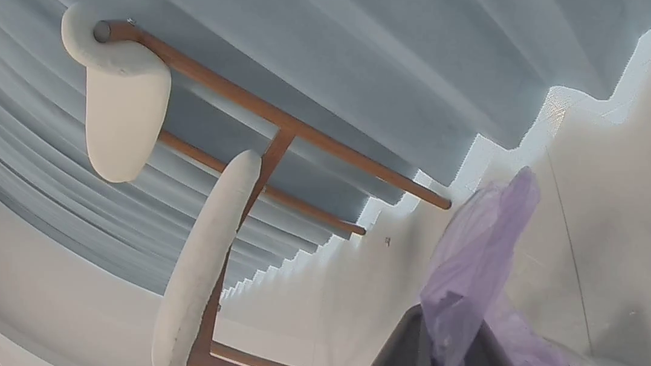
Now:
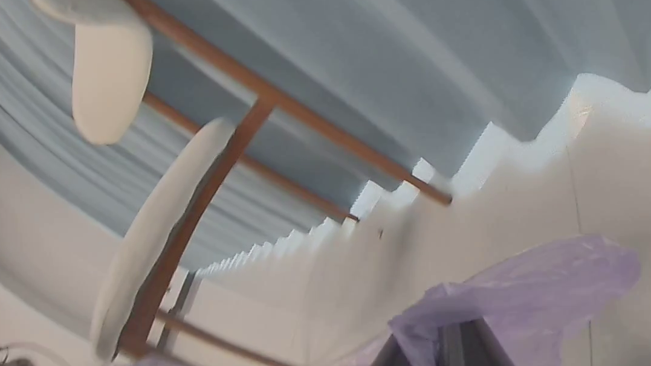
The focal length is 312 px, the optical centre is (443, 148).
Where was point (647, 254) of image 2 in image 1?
[620, 228]
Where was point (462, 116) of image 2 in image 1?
[454, 130]
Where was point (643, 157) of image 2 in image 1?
[610, 151]
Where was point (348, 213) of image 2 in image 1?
[355, 227]
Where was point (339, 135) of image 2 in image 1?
[350, 156]
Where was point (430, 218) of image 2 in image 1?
[432, 222]
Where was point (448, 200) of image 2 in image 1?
[447, 205]
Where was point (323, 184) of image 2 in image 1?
[330, 202]
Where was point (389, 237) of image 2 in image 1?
[396, 244]
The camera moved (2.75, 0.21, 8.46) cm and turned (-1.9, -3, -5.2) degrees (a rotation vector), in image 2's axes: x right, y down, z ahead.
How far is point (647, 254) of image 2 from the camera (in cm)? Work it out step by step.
In image 1: (620, 228)
Lens distortion: too large to triangulate
Depth by eye ≈ 32.9 cm
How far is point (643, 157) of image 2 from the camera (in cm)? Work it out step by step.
In image 1: (610, 151)
Lens distortion: too large to triangulate
Depth by eye ≈ 40.3 cm
